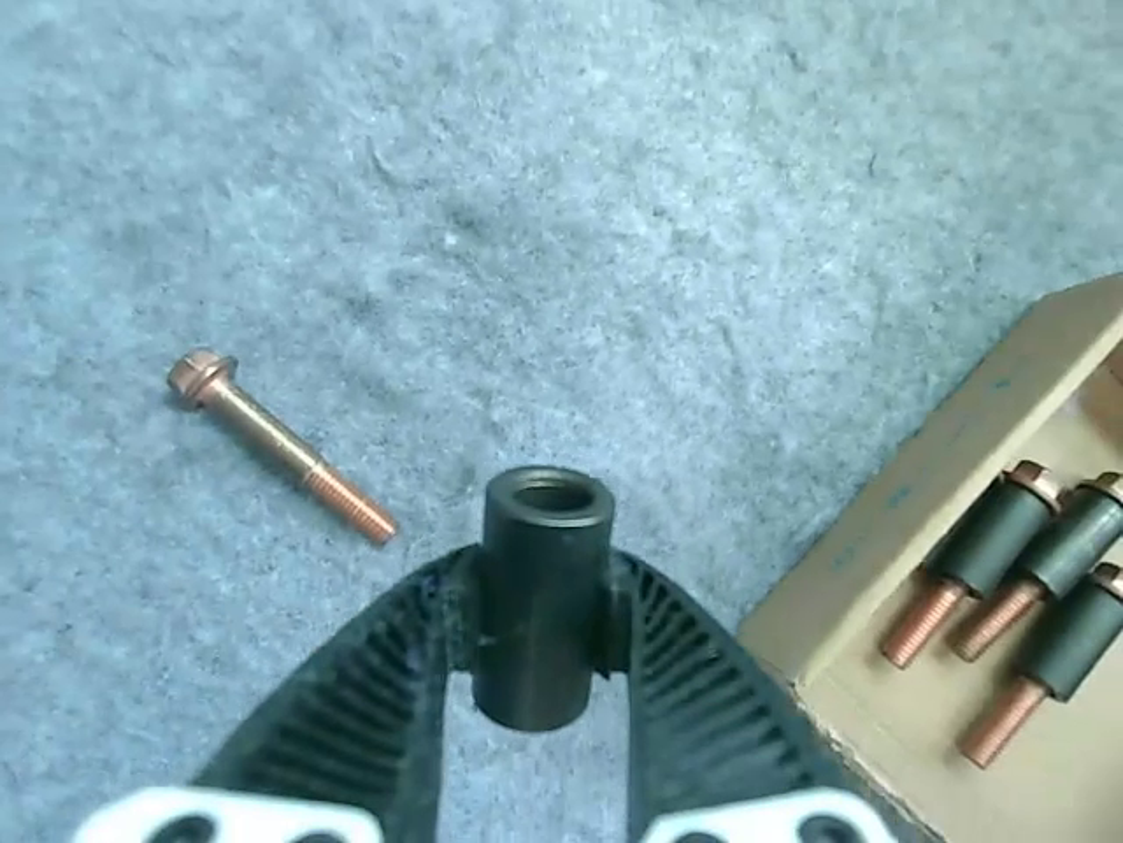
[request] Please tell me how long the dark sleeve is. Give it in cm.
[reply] about 4.0cm
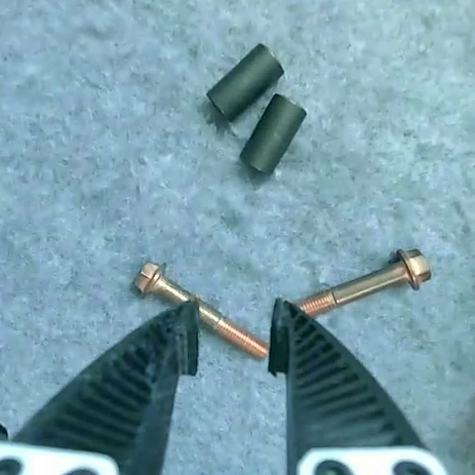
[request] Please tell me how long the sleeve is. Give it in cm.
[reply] about 3.4cm
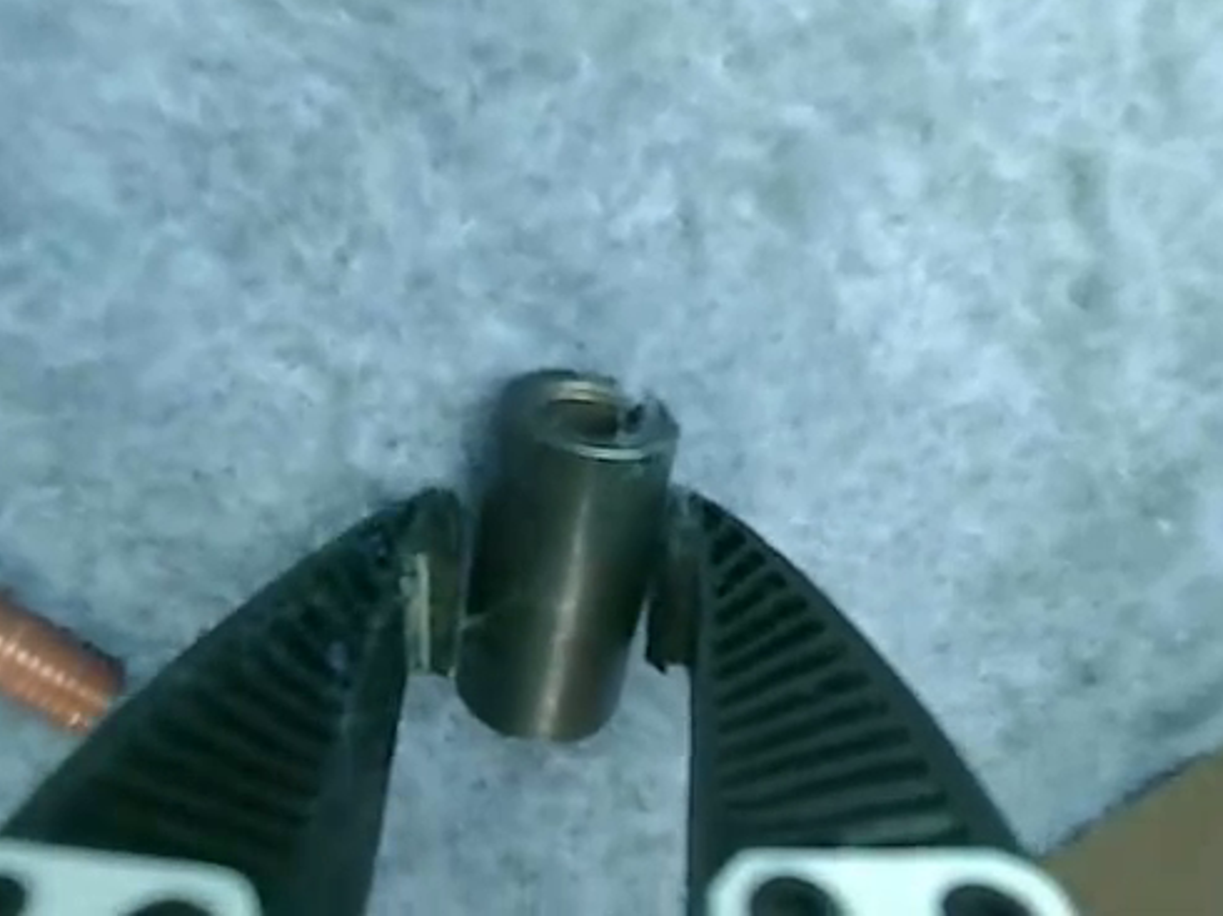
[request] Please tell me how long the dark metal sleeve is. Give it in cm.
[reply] about 3.7cm
